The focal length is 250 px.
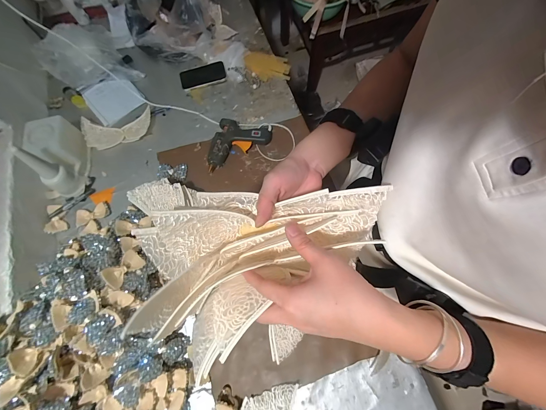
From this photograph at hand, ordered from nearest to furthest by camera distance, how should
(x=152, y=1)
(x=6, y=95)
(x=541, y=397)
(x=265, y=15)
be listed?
(x=541, y=397) < (x=6, y=95) < (x=152, y=1) < (x=265, y=15)

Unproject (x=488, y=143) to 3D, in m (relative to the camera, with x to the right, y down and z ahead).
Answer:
(0.164, -0.046, 0.189)

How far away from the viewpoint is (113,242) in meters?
0.573

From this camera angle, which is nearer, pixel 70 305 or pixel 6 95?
pixel 70 305

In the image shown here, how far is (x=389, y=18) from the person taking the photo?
1.358 metres

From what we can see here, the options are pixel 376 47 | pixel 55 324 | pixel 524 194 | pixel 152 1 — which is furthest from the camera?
pixel 376 47

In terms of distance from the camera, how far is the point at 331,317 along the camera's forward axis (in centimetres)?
22.8

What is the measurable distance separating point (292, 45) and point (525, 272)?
2.046 m

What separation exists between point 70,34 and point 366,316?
1174 millimetres

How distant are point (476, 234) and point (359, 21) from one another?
143.2cm

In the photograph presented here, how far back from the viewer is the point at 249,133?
0.751 meters

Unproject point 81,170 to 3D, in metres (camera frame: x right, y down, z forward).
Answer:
(-0.578, -0.103, 0.749)

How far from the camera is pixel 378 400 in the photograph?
0.549 meters

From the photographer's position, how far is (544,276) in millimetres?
176

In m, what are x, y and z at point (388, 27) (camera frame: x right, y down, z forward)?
(0.663, -1.021, 1.431)

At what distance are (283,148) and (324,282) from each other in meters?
0.587

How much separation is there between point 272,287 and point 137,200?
20.85 inches

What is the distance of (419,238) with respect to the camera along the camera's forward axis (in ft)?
0.950

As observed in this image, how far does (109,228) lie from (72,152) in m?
0.252

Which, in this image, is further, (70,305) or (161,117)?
(161,117)

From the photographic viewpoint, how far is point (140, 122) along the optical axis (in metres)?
0.807

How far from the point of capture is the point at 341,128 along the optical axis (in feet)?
1.101

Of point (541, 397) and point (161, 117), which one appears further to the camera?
point (161, 117)
